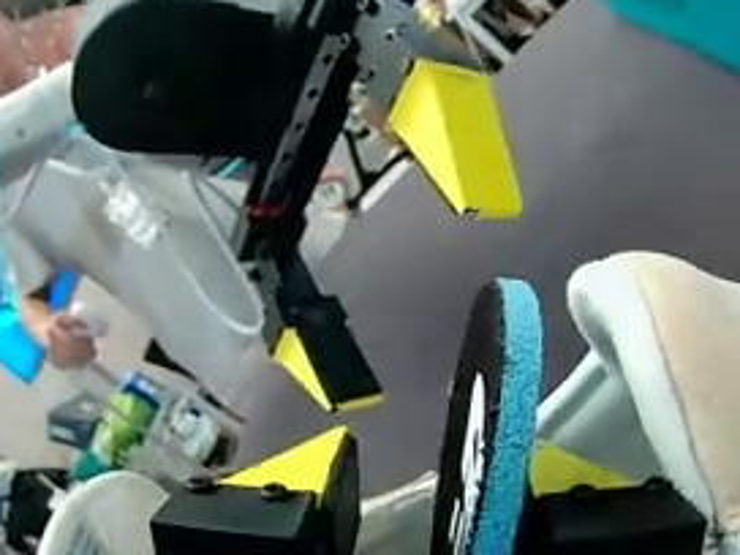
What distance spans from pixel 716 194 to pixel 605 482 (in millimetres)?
213

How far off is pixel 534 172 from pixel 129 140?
339 millimetres

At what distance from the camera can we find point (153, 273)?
1.004 meters

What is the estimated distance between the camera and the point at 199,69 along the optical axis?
191mm

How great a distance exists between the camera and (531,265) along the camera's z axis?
0.364 meters

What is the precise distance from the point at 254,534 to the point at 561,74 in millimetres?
569

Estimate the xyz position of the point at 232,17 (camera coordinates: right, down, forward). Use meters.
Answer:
(-0.050, -0.089, 0.182)

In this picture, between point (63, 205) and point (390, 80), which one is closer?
point (390, 80)

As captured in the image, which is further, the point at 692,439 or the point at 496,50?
the point at 496,50

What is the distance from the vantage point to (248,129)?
0.712 feet

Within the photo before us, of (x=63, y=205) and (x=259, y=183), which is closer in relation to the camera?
(x=259, y=183)

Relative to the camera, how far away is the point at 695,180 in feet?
0.854

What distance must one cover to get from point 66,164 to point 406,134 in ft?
3.185

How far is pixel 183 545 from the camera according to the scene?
0.076 metres

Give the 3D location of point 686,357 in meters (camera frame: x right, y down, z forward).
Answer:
(0.043, 0.012, 0.069)

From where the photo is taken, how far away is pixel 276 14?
190 millimetres

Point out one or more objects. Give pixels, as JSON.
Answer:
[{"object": "insole", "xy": [493, 330]}]

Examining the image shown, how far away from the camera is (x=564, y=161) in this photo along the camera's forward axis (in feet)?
1.348
